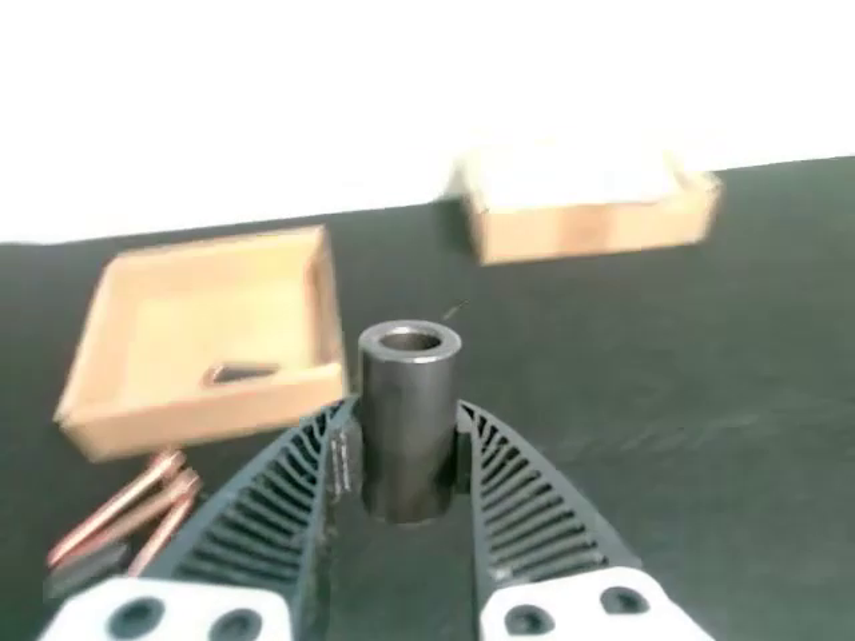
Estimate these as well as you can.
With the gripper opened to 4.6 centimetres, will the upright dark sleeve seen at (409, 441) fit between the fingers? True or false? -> True.
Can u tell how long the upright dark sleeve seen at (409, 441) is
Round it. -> About 4 centimetres, I think.
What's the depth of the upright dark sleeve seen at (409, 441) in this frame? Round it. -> It's about 12 centimetres away.
